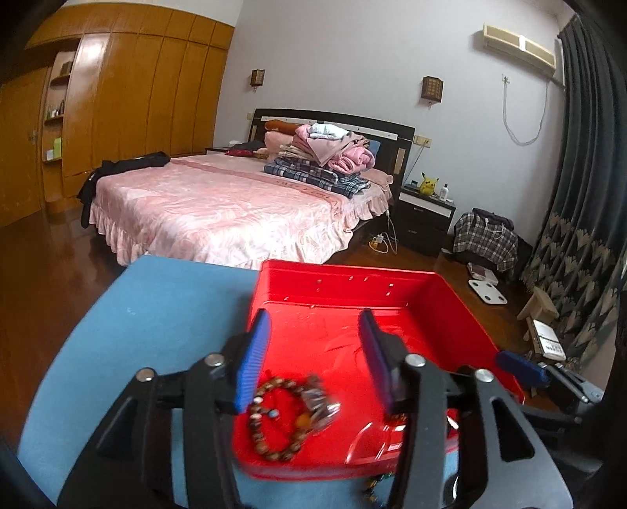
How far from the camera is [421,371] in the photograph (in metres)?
0.066

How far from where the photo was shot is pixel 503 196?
1.667 metres

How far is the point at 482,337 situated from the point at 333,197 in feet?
3.389

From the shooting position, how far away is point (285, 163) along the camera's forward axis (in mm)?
1359

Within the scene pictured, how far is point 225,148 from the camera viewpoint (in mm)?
2793

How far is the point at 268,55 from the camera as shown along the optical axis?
2.226 m

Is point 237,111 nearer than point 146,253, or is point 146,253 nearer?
point 146,253

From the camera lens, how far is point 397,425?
0.576 feet

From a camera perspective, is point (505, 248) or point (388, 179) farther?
point (388, 179)

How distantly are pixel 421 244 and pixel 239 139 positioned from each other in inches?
102.86

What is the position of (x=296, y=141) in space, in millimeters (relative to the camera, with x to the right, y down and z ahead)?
(-110, -673, 1285)

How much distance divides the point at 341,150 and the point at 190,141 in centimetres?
269.2

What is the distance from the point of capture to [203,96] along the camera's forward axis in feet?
8.433

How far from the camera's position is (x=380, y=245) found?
6.136 ft

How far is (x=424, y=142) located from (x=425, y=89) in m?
0.543

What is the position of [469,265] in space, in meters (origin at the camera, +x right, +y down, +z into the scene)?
(1.307, 0.067, 1.746)

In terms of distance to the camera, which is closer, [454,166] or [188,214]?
[188,214]

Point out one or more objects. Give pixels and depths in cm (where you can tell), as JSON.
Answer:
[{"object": "silver watch", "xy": [321, 405], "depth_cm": 17.0}, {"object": "bed", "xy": [220, 208], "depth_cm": 71.9}, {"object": "red tray", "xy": [463, 309], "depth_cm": 24.9}, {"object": "brown bead bracelet", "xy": [270, 427]}]
